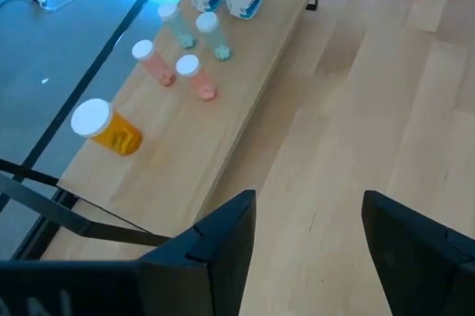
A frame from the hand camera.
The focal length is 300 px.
The cap at pixel <93, 113> is the destination. Which way should the white bottle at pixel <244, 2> be pushed: left or right?
Left
Is the cap at pixel <93, 113> skinnier than 90 mm? Yes or no?
Yes
I need the image direction: is the white bottle up or down from the cap at pixel <93, 113> in this shot?
Up
